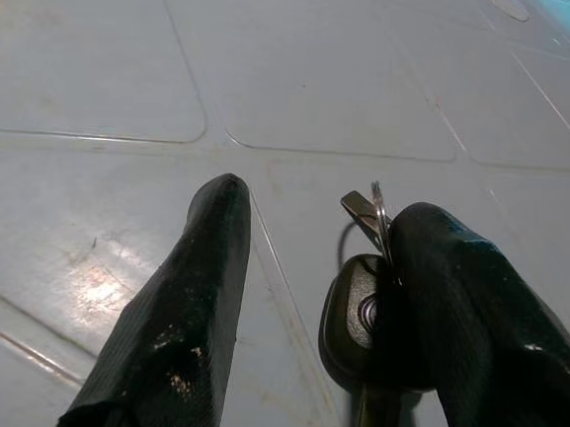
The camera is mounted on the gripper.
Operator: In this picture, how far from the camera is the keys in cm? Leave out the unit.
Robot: 10
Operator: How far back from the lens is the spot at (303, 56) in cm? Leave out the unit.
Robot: 17
